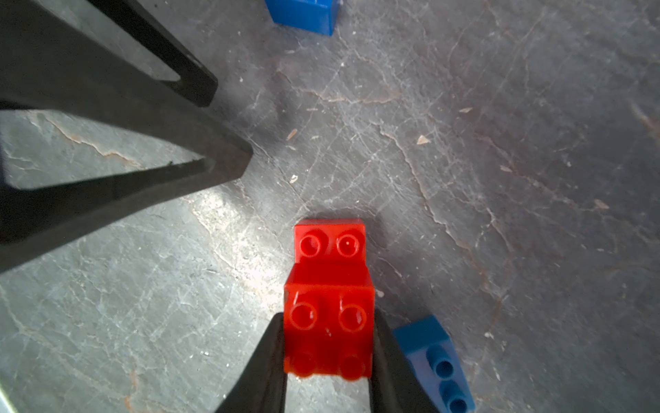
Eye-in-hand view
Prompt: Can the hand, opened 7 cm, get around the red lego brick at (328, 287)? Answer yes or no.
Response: Yes

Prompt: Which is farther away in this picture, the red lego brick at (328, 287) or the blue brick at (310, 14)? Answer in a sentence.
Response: It's the blue brick.

